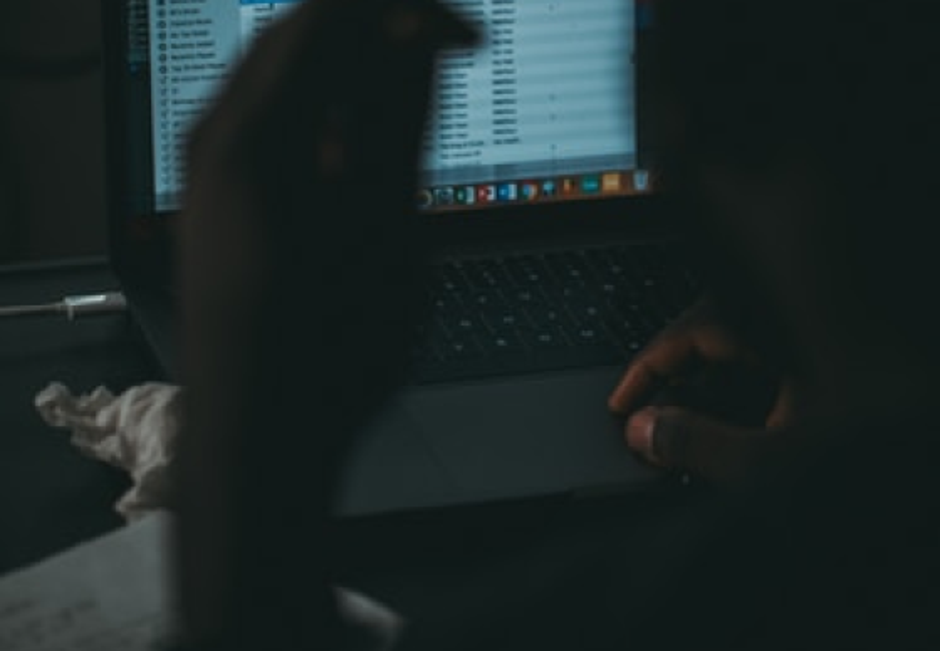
Estimate depth: the crumpled white tissue at <123, 435>.
Answer: It's about 1.42 m away.
how far away is pixel <133, 346> from the camera in this shot
Answer: That's 1.59 m.
Checking: how far is pixel <133, 346> from the crumpled white tissue at <123, 435>?
Answer: Around 0.18 m.
Distance of pixel <452, 406> relative to pixel <210, 430>?
Answer: Estimated: 0.38 m.
Tell me how far into the scene pixel <452, 406> sits, measured from the camera.
Answer: I'd say 1.47 m.
What's the camera's distance to pixel <99, 413>?
Answer: Roughly 1.44 m from the viewpoint.
What depth does the camera see pixel <210, 430> at?
Answer: 1.10 m, roughly.
